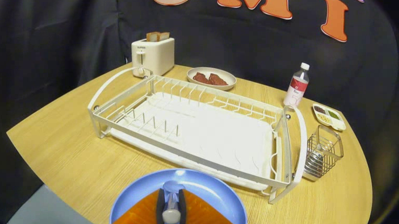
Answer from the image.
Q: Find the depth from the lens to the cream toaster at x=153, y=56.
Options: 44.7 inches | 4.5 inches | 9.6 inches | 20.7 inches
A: 20.7 inches
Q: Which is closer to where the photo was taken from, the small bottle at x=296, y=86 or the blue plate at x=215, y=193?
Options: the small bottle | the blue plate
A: the blue plate
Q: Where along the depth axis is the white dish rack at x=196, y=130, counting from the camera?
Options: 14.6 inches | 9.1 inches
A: 14.6 inches
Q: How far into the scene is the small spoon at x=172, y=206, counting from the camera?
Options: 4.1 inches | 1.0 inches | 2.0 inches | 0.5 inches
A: 4.1 inches
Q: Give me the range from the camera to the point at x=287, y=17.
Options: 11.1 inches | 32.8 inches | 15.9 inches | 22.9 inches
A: 22.9 inches
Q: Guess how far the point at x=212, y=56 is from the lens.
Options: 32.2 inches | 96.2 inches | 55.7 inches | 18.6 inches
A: 32.2 inches
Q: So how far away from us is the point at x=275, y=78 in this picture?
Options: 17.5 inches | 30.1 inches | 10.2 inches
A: 30.1 inches
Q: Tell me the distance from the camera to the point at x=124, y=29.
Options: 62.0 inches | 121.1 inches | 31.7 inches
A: 31.7 inches
